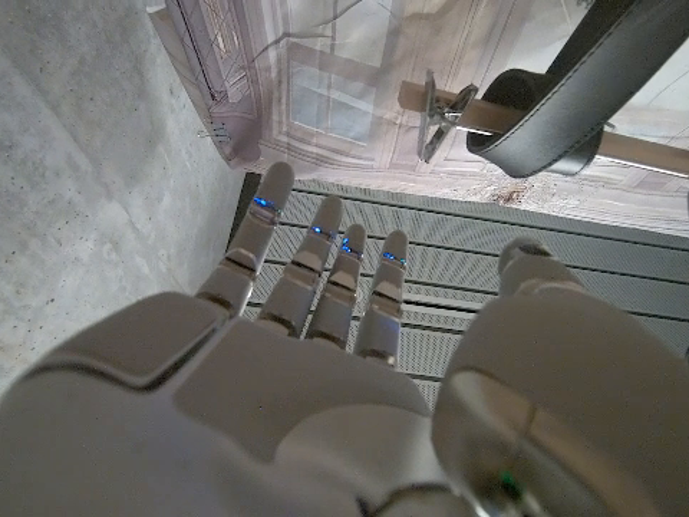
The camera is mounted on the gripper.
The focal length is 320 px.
shallower of the surface at (99, 220) and the metal buckle @ (450, 111): The metal buckle @ (450, 111)
camera-to-surface at (645, 173) distance: 0.699 metres
distance from camera to the surface at (296, 69): 0.608 metres
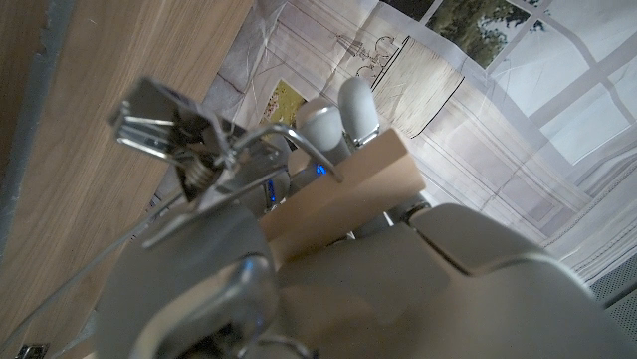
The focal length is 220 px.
shallower of the surface at (245, 59) and the surface at (428, 126): The surface at (428, 126)
camera-to-surface at (132, 167) distance: 0.449 metres
distance from camera to the surface at (499, 164): 0.405 metres
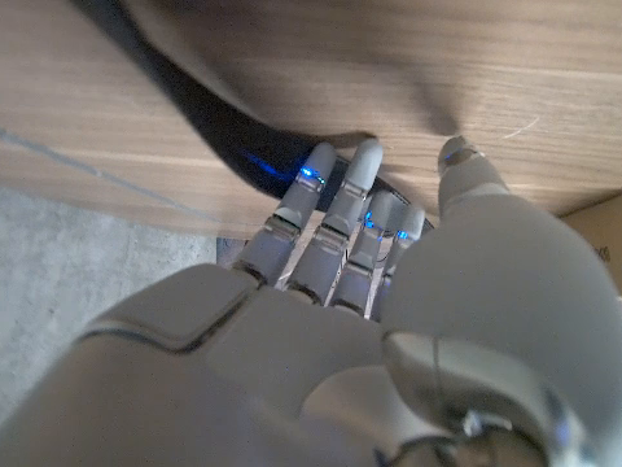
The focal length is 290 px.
shallower of the surface at (183, 212) and the belt @ (228, 123): The belt @ (228, 123)
camera-to-surface at (241, 228) distance: 0.610 metres
distance from camera to the surface at (591, 100): 0.103 metres
